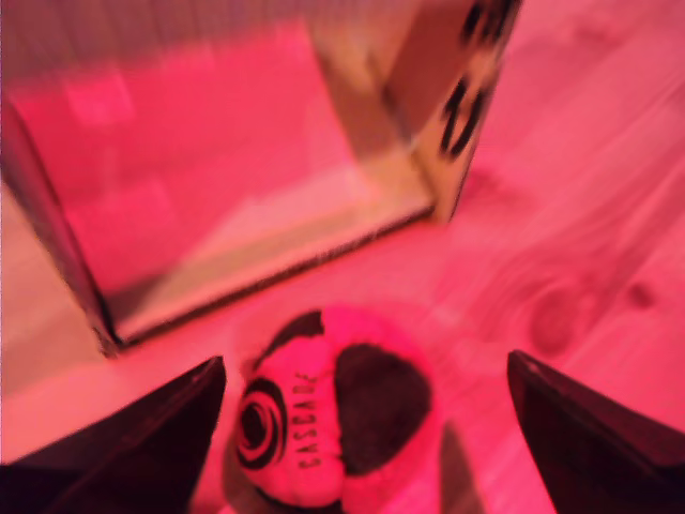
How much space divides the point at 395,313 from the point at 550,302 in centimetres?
6.2

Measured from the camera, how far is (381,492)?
0.117 meters

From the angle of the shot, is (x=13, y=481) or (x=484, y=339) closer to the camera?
(x=13, y=481)

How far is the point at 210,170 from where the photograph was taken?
176 mm

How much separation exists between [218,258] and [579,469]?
0.126 metres

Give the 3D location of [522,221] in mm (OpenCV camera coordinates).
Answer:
(79, -18, 215)

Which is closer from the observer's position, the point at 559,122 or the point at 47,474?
the point at 47,474

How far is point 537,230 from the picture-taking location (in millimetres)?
212

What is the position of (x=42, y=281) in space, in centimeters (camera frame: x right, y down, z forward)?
(-11.2, 0.7, 17.9)

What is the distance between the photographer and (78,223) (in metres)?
0.159

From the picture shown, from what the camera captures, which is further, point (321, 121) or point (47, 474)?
point (321, 121)

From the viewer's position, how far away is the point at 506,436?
154mm

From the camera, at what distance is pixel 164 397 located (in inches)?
4.04

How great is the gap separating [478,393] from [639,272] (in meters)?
0.094

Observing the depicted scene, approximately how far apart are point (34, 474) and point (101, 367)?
0.340ft

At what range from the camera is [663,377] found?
171 millimetres

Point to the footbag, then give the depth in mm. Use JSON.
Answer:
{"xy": [337, 418], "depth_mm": 116}

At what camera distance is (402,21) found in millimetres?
175
